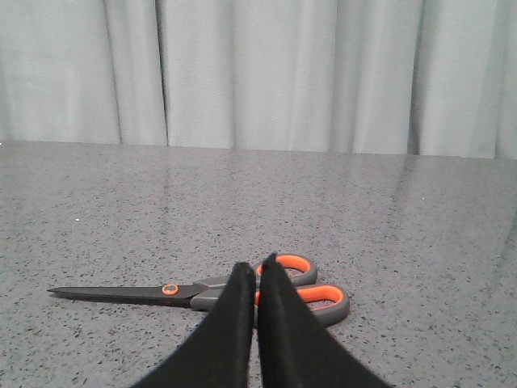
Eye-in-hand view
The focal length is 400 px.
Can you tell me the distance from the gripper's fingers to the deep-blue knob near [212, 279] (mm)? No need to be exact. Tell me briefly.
This image doesn't seem to have a deep-blue knob in it.

